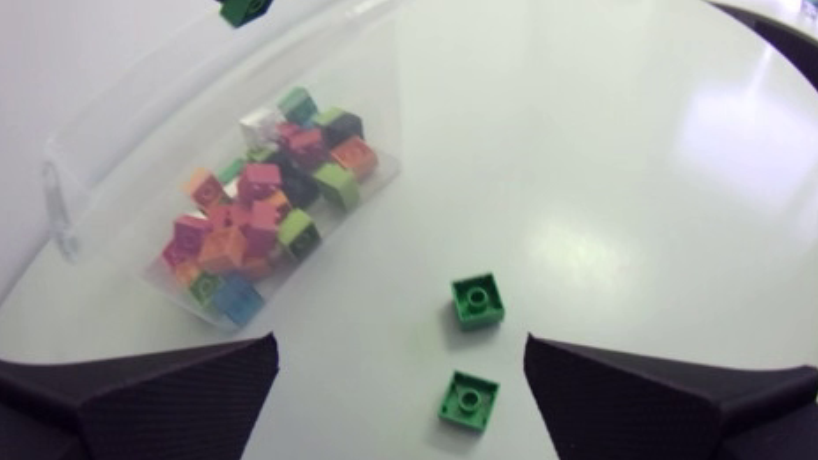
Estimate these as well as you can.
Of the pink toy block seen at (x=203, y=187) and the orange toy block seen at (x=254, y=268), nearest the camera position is the pink toy block.
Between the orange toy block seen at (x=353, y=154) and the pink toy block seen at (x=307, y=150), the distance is 2.1 inches.
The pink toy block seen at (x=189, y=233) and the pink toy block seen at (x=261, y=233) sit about 2.4 inches from each other.
